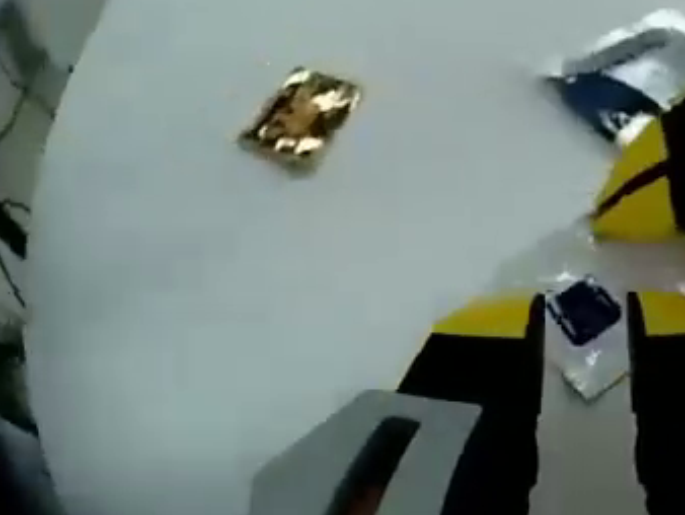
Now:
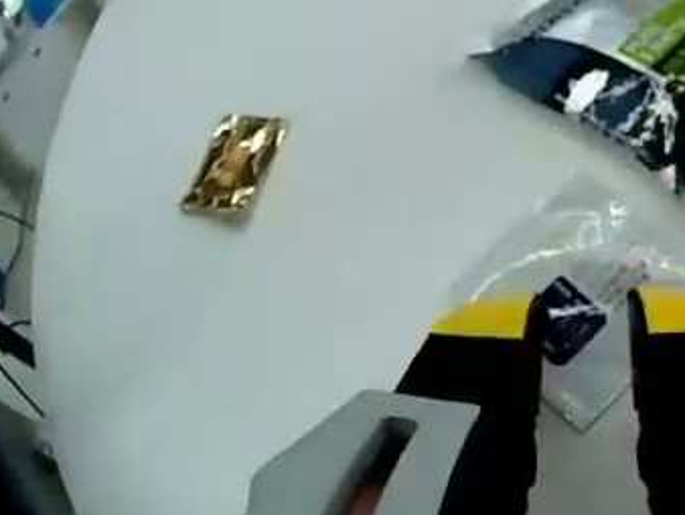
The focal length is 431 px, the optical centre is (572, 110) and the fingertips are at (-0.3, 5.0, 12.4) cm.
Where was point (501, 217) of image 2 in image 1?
[539, 225]
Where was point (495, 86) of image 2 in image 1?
[558, 107]
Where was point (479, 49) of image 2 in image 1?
[550, 72]
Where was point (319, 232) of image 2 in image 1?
[380, 198]
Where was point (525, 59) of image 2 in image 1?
[588, 91]
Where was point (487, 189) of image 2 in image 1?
[537, 196]
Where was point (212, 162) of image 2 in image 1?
[278, 108]
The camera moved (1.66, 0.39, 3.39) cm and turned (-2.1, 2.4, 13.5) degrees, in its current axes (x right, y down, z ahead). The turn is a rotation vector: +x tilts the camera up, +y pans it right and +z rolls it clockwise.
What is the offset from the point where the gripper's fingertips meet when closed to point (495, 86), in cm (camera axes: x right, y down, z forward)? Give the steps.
In image 1: (558, 107)
Lens distortion: small
With the camera's turn undone = (558, 107) rotated by (2.1, -2.4, -13.5) degrees = (538, 97)
Disparity in x = 538 - 495 = 43 px
Pixels from centre = 538 - 572 = -34 px
Depth = (focal length * move right - pixels from centre * move ahead) / disparity = (431 * 1.66 - (-34) * 3.39) / 43 = (715.46 - (-115.26)) / 43 = 830.72 / 43 = 19.3 cm
Right of the camera = (x - centre x) * depth / focal length = (495 - 572) * 19.3 / 431 = -3.4 cm
Down from the camera = (y - centre y) * depth / focal length = (86 - 110) * 19.3 / 431 = -1.1 cm
From the fingertips = (right, down, depth) - fingertips = (-3.4, -1.1, 19.3) - (-0.3, 5.0, 12.4) = (-3.1, -6.1, 6.9) cm
Would the fingertips close on that exact spot? no
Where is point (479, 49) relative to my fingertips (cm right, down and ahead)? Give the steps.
In image 1: (550, 72)
Lens distortion: small
With the camera's turn undone = (550, 72) rotated by (2.1, -2.4, -13.5) degrees = (522, 64)
Disparity in x = 522 - 479 = 43 px
Pixels from centre = 522 - 572 = -50 px
Depth = (focal length * move right - pixels from centre * move ahead) / disparity = (431 * 1.66 - (-50) * 3.39) / 43 = (715.46 - (-169.5)) / 43 = 884.96 / 43 = 20.6 cm
Right of the camera = (x - centre x) * depth / focal length = (479 - 572) * 20.6 / 431 = -4.4 cm
Down from the camera = (y - centre y) * depth / focal length = (49 - 110) * 20.6 / 431 = -2.9 cm
From the fingertips = (right, down, depth) - fingertips = (-4.4, -2.9, 20.6) - (-0.3, 5.0, 12.4) = (-4.1, -7.9, 8.2) cm
Would the fingertips close on that exact spot? no
